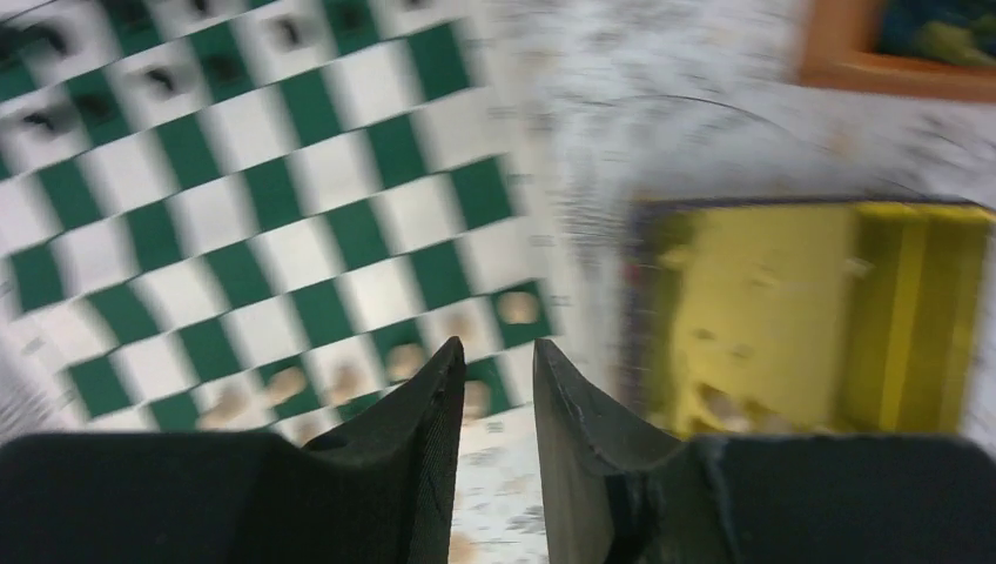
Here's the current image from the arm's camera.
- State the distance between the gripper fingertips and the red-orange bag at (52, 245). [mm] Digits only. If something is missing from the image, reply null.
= null
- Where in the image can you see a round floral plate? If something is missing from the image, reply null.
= null
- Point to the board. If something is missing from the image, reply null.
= (293, 213)
